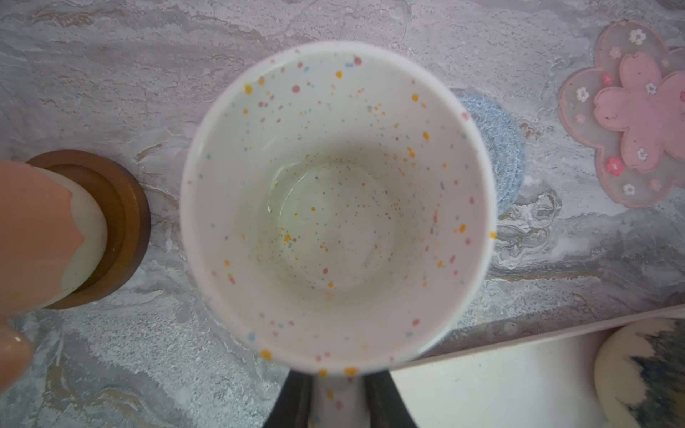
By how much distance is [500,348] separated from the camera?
179mm

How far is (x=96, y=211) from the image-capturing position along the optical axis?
16.7 centimetres

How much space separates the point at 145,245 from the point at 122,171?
0.183 ft

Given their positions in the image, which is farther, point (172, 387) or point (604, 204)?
point (604, 204)

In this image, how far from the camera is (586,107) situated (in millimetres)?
208

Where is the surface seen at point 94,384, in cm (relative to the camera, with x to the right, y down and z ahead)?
(-18.5, 12.3, 18.0)

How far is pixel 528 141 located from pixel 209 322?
29.7 centimetres

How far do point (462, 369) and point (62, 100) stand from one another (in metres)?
0.378

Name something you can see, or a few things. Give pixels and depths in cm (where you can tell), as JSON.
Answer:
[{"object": "speckled white mug", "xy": [334, 207]}, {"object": "dark brown coaster", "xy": [126, 222], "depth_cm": 17.9}]

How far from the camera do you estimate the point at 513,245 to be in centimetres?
19.8

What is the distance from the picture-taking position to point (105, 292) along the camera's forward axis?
0.176 m

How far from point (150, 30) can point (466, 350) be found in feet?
1.163

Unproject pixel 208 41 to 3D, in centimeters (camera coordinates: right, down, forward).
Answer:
(-11.2, -13.3, 20.3)

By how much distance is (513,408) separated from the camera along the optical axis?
0.607 ft

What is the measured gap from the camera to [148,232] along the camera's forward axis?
18.8 cm

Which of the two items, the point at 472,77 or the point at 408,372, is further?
the point at 472,77

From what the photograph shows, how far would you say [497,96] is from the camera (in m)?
0.208
